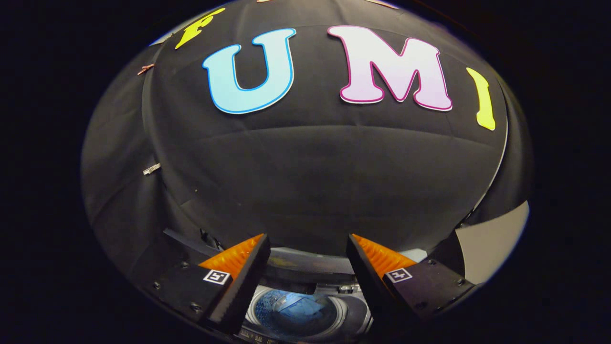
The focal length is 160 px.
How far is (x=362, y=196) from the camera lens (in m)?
0.50

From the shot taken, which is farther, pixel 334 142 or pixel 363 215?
pixel 363 215

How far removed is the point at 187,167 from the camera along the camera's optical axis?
57.0cm

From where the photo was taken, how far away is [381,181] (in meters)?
0.46

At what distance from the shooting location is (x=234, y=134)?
449mm

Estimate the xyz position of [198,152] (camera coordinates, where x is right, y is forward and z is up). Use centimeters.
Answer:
(-45.0, 51.1, 12.0)

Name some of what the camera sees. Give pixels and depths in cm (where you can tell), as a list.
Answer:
- pale panel [491,243]
- black cloth wall [315,181]: 49.6 cm
- washing machine [353,313]
- dark lid [305,265]

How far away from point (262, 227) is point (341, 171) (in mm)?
486

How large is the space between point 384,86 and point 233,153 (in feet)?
1.70

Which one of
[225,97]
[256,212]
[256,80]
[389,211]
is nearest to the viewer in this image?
[256,80]

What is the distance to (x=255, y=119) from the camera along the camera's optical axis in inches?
16.25

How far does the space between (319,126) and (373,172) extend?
0.22m

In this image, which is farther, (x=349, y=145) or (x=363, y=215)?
(x=363, y=215)

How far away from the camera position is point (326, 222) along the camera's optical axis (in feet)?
1.94

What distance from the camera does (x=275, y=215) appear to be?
62.0 centimetres

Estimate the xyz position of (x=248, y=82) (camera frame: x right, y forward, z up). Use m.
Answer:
(-0.177, 0.348, 0.319)

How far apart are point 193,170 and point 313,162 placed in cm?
55.5

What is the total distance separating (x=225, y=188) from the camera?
59.1 cm
